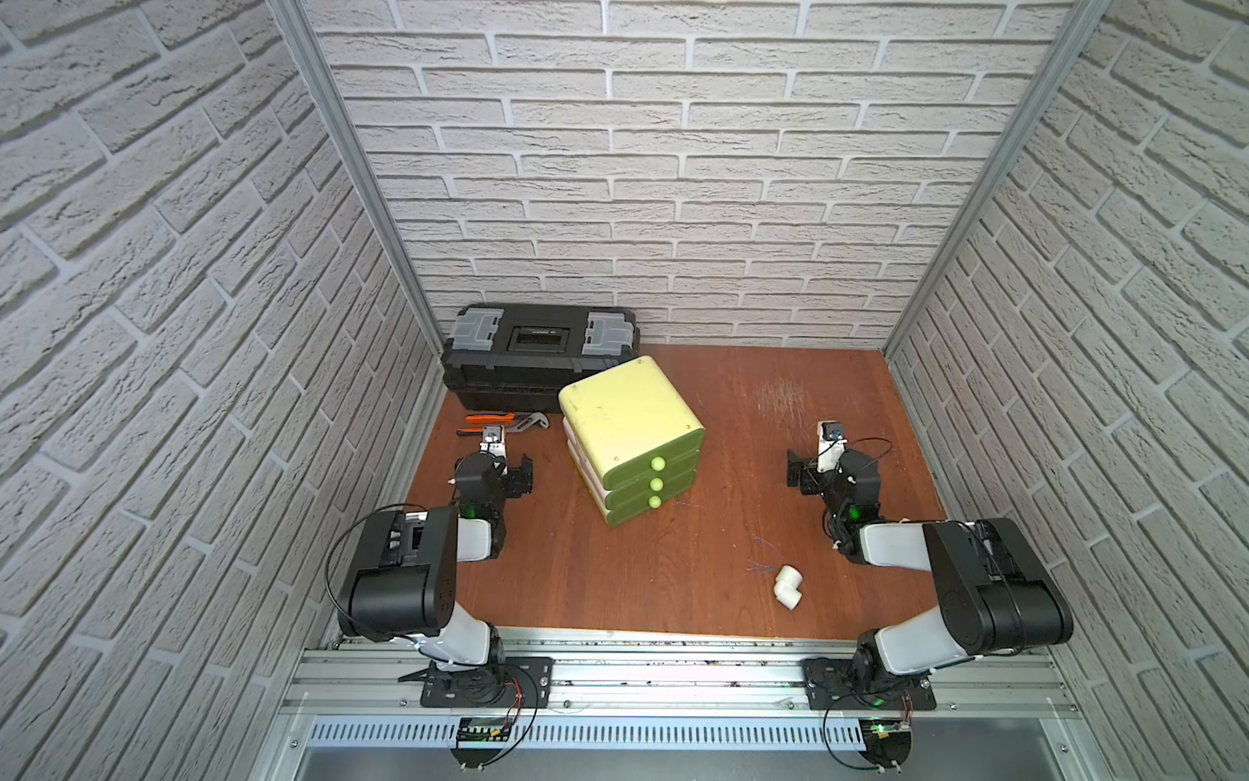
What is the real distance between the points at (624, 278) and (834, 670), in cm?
87.5
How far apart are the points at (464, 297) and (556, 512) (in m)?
0.575
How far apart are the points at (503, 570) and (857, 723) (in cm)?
63.5
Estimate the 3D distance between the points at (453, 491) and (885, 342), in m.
1.110
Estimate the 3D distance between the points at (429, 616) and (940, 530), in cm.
53.1
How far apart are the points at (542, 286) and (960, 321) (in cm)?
93.0
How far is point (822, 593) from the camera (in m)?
0.857
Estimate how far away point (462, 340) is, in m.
1.000
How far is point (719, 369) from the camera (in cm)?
118.5
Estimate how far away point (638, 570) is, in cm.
87.4
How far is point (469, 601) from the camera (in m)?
0.839
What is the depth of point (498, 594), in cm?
85.0
